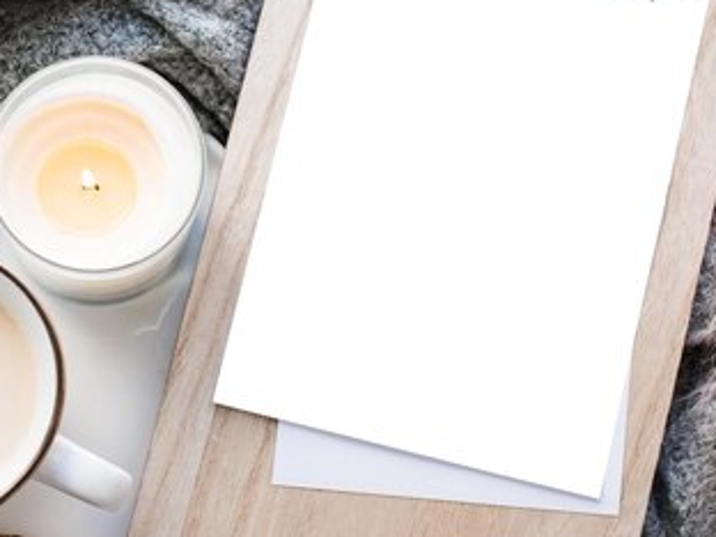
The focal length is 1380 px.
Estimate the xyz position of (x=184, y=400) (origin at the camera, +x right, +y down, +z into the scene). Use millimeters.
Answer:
(-83, 63, 659)

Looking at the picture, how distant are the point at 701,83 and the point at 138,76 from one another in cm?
29

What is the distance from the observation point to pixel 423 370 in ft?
2.23

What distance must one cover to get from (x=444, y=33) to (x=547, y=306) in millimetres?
144

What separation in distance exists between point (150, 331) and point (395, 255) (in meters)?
0.13

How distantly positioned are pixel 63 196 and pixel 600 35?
0.28m

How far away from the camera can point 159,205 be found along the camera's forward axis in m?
0.63

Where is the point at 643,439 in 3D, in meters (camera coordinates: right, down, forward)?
(0.14, 0.08, 0.70)

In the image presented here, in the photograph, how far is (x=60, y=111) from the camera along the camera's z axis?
633 mm

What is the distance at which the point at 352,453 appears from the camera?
0.67m

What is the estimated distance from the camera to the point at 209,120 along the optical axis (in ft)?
2.28

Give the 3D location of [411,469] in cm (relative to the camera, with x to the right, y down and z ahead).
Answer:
(3, 10, 68)

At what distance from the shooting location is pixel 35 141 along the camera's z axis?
0.63m

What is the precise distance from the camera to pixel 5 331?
1.99 ft

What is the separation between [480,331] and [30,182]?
0.23m

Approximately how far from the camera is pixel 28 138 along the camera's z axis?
2.07 ft

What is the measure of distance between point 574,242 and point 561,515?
0.44ft

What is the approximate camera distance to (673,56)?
712 millimetres
